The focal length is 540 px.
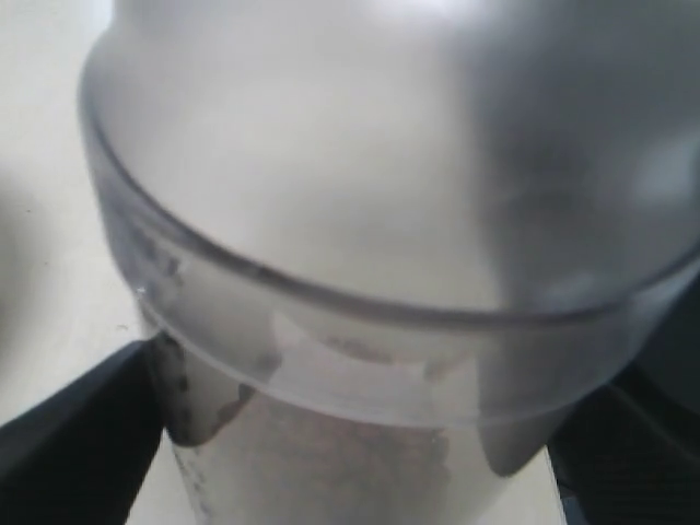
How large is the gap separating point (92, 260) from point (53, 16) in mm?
243

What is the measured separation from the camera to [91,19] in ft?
1.290

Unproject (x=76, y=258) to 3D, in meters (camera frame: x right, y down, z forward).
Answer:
(-0.121, 0.009, 0.240)

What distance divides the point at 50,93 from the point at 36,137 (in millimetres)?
44

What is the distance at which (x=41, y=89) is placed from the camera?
12.74 inches

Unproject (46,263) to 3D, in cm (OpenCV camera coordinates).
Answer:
(-13.1, 1.1, 23.6)

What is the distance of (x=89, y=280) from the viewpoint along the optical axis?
0.768 ft

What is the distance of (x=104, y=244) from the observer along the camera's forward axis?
25.0 centimetres

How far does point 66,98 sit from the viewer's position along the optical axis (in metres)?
0.321

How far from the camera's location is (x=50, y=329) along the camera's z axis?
8.41 inches

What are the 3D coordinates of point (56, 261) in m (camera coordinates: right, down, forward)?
(-0.128, 0.010, 0.237)

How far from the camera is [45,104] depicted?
31.4cm

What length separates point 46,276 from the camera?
23.1 centimetres

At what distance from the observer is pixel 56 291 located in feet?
0.744

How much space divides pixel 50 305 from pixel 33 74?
0.604 ft
